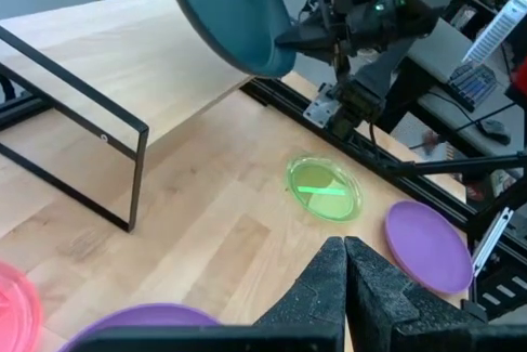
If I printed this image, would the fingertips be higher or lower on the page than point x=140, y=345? higher
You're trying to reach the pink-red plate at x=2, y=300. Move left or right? left
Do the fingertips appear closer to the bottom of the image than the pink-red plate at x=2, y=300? no
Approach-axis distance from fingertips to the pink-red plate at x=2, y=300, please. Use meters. 0.172 meters
